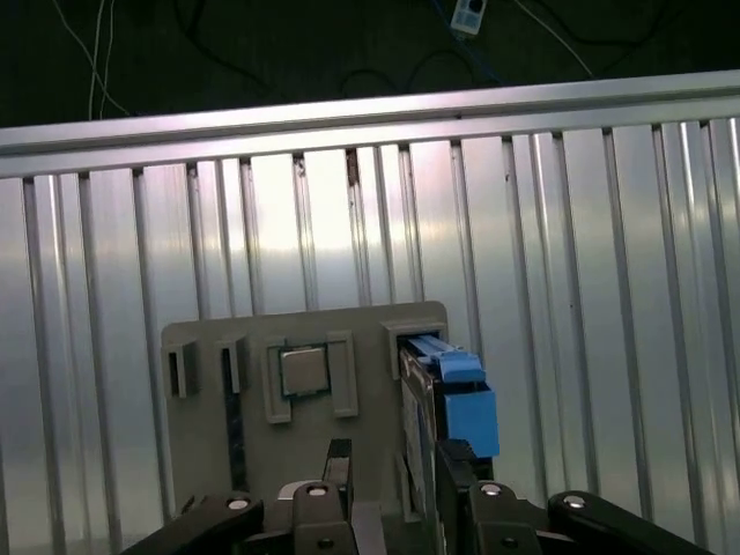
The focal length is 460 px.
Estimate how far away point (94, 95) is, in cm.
116.6
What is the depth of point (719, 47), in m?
1.231
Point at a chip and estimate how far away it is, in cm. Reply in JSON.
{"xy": [304, 371], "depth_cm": 32.3}
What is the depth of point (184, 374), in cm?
30.8
